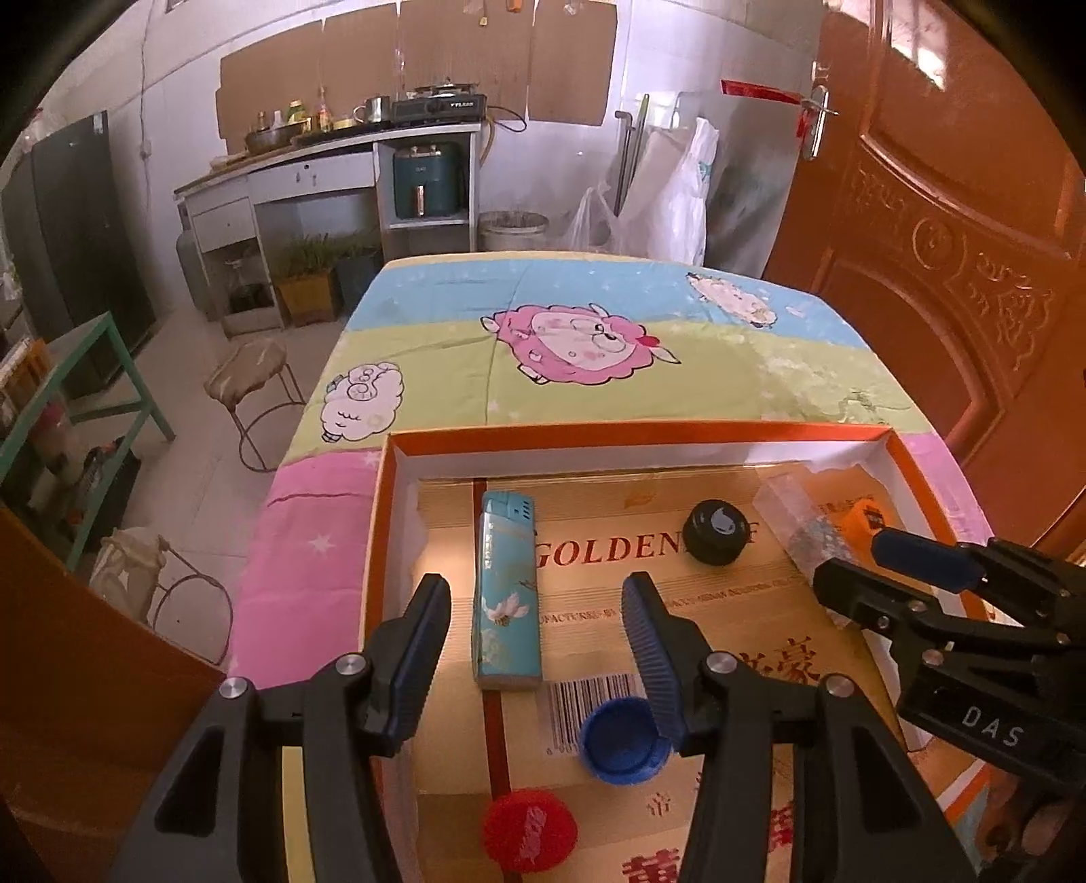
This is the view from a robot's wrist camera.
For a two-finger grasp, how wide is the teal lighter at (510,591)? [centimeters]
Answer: 2.2 centimeters wide.
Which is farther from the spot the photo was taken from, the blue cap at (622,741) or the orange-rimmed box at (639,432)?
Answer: The orange-rimmed box is the more distant one.
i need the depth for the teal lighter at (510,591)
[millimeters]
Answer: Estimated at 143 millimeters.
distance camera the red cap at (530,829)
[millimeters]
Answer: 91 millimeters or so.
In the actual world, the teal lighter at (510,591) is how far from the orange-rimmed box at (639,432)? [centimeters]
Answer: Straight line: 9.0 centimeters.
